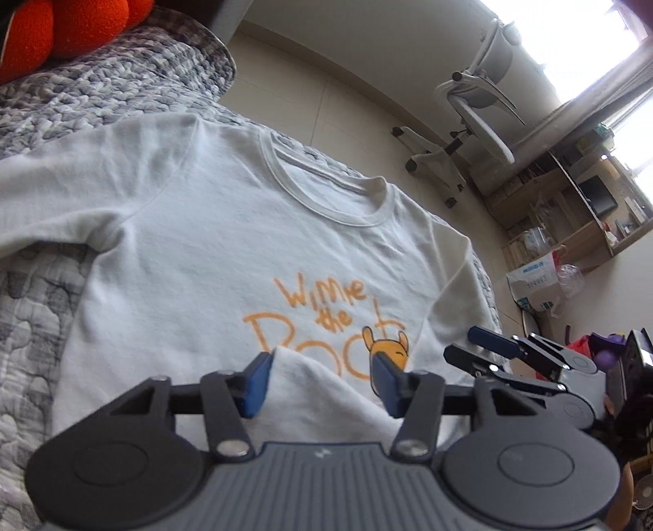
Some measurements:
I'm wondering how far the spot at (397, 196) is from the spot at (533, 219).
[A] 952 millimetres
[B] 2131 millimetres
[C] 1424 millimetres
[B]
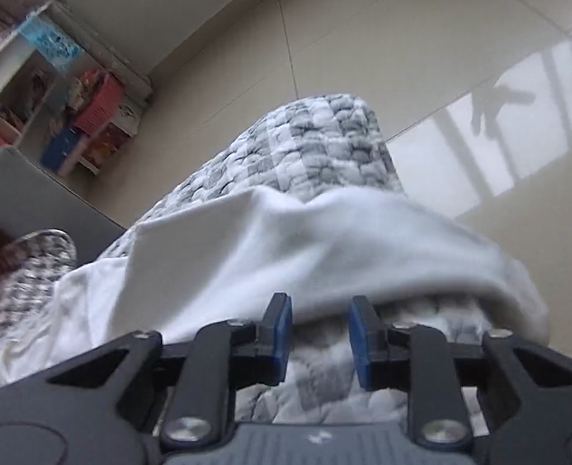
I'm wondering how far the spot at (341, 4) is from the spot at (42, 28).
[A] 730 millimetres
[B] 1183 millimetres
[B]
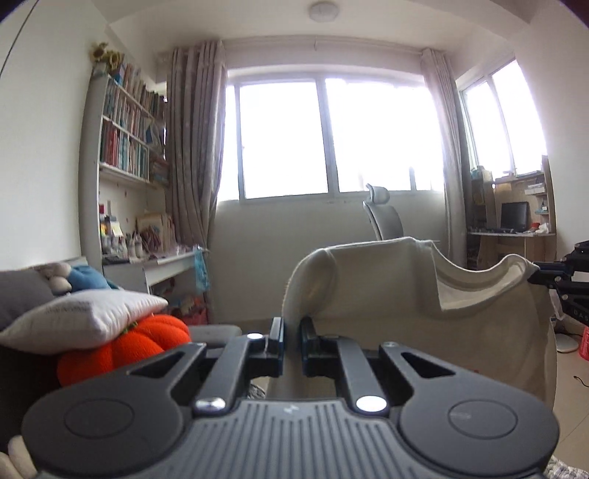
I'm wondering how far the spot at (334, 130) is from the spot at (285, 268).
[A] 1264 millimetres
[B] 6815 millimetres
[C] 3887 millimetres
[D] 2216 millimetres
[A]
